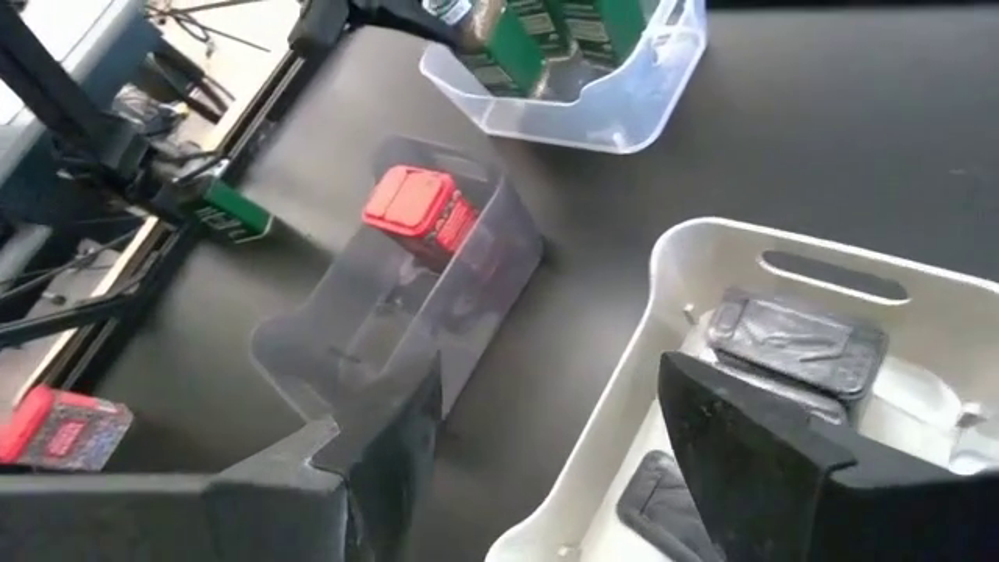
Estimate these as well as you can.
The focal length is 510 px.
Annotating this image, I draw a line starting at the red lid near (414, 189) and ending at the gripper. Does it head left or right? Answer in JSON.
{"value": "right"}
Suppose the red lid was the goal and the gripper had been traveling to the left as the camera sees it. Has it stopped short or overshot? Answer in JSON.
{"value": "stopped short"}
